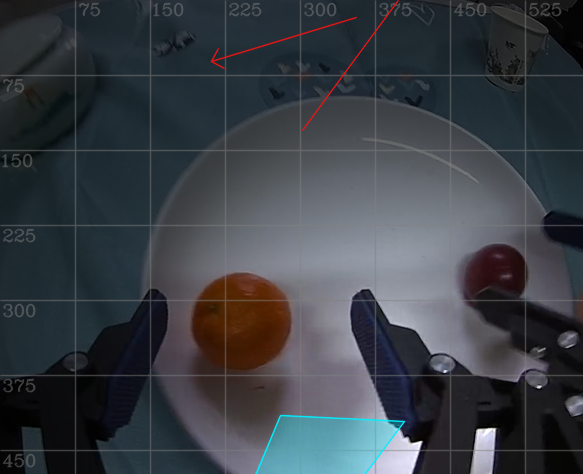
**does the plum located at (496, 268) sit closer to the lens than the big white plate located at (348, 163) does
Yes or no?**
Yes.

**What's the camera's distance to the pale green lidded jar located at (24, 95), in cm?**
17.9 cm.

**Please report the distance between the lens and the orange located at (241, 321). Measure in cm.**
14.4 cm.

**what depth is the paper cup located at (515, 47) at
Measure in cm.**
26.7 cm.

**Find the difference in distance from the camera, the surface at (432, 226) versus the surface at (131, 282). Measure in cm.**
3.4 cm.

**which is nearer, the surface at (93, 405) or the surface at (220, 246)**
The surface at (93, 405).

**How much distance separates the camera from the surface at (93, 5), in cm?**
34.3 cm.

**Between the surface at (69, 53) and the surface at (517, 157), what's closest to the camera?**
The surface at (69, 53).

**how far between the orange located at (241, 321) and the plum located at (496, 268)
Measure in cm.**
14.0 cm.

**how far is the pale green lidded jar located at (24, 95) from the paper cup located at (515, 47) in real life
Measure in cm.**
45.1 cm.

